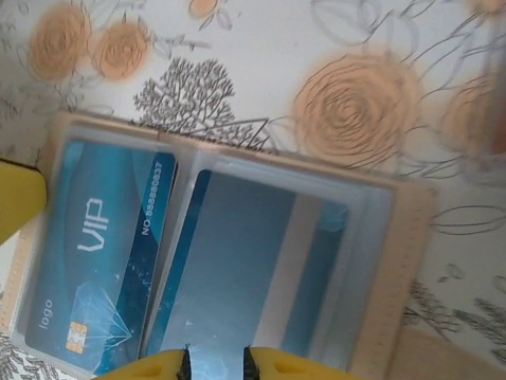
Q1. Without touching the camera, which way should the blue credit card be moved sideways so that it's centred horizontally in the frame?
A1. right

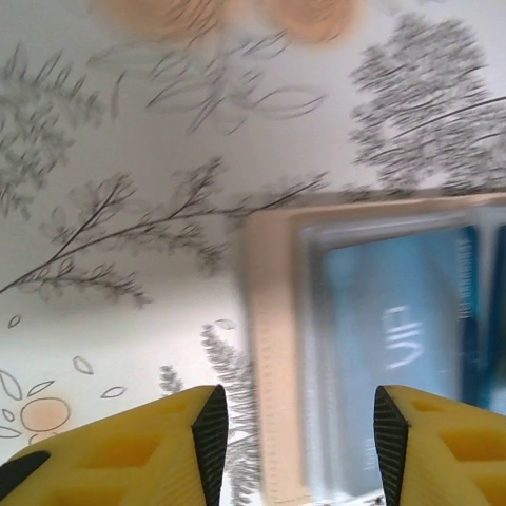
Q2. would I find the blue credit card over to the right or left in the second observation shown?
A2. right

